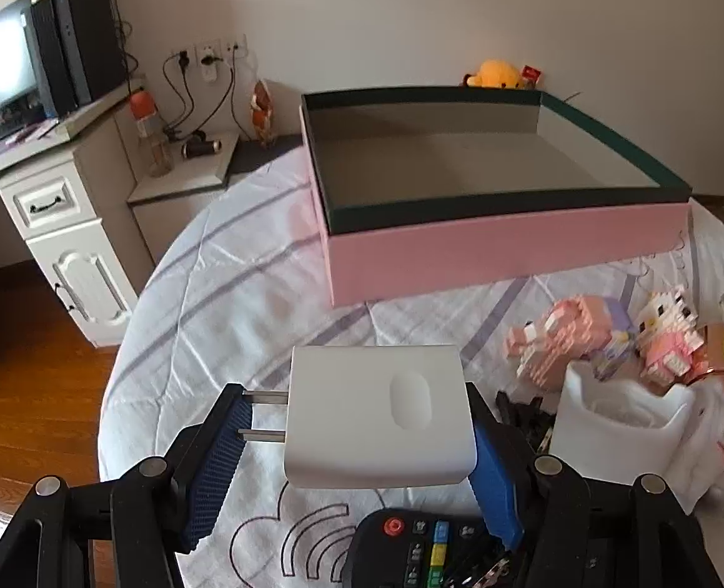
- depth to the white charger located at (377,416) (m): 0.09
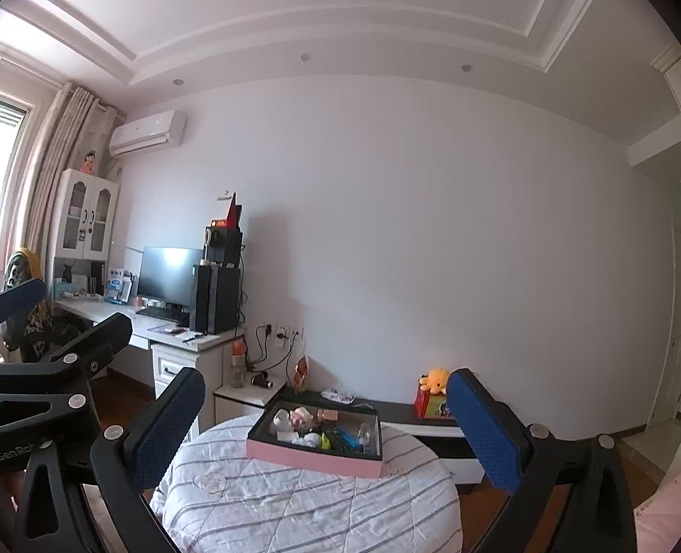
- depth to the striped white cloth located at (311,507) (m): 0.37
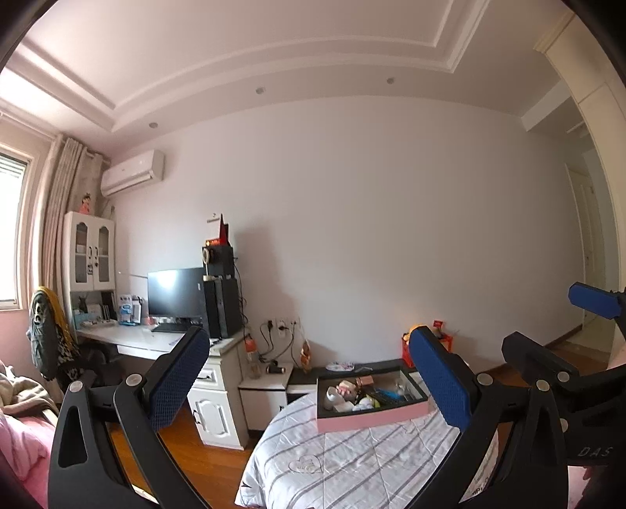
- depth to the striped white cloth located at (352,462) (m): 0.34
